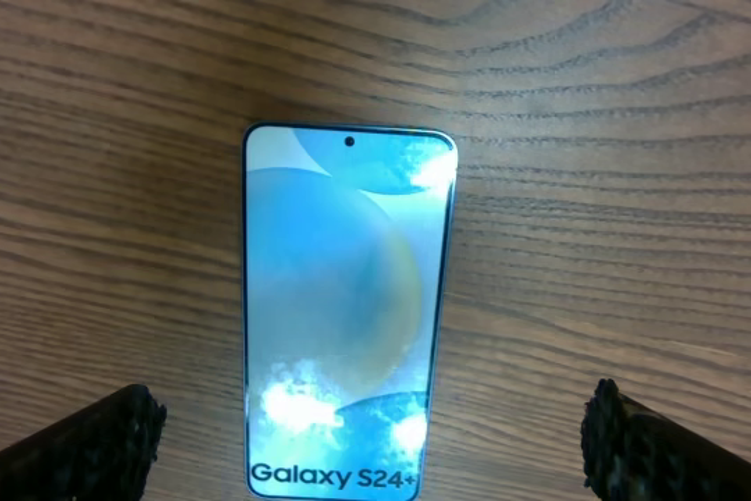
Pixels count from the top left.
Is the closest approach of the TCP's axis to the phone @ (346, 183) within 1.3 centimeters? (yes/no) No
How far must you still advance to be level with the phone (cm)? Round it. Roughly 8 centimeters ahead of the tips.
